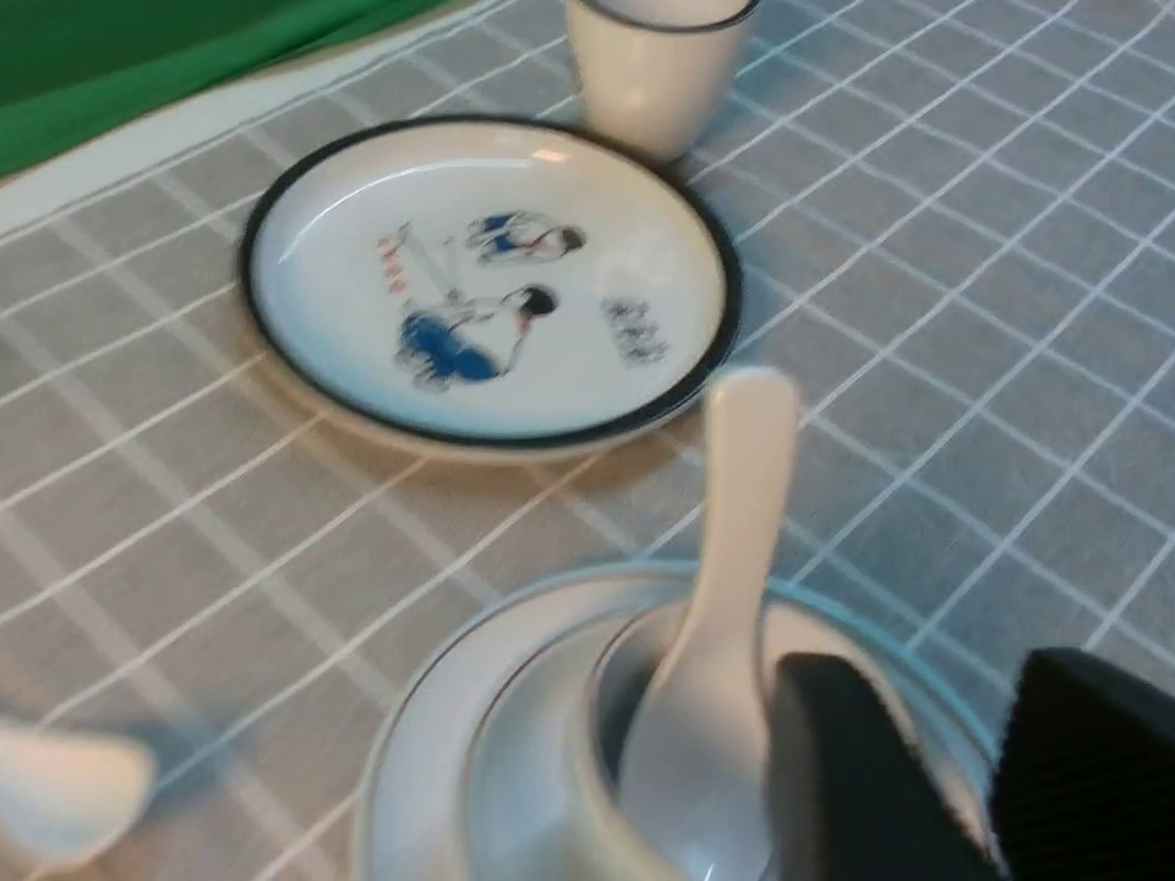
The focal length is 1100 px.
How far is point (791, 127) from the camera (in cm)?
52.8
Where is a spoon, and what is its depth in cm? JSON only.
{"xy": [697, 742], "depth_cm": 25.1}
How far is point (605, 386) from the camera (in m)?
0.409
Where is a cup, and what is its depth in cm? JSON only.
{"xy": [659, 47], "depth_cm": 43.4}
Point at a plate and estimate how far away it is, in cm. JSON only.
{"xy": [496, 283], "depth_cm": 44.2}
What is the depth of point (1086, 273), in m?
0.473
